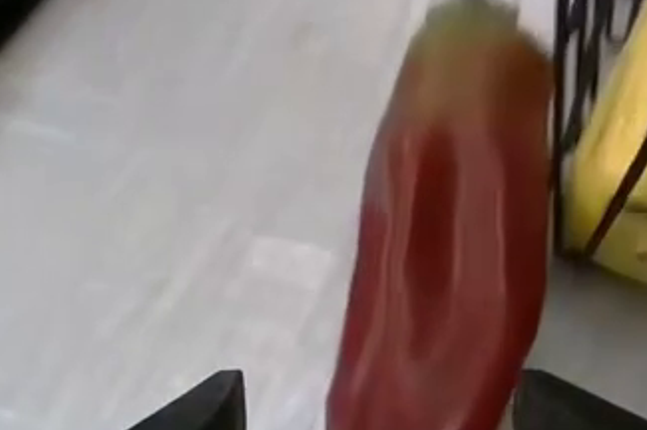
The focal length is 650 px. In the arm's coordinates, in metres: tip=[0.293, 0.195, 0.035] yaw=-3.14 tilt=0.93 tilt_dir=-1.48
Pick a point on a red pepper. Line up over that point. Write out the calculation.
Red pepper: pixel (454, 217)
Where the gripper would land: (381, 411)
Error right in the image ≈ 0.016 m
Error up in the image ≈ 0.035 m
Image right, in the arm's axes = (cos(yaw), sin(yaw)) = (cos(-3.14), sin(-3.14)) = (-1.000, -0.002)
Image up, in the arm's axes = (-sin(yaw), cos(yaw)) = (0.002, -1.000)
Move = error right · image right + error up · image up = 0.016 · (-1.000, -0.002) + 0.035 · (0.002, -1.000) = (-0.016, -0.035) m
Goal = tip + move = (0.293, 0.195) + (-0.016, -0.035) = (0.277, 0.160) m
Distance to move = √((-0.016)² + (-0.035)²) = 0.038 m
Lined up to begin with (within 0.02 m)? 0.038 ≥ 0.02, so no
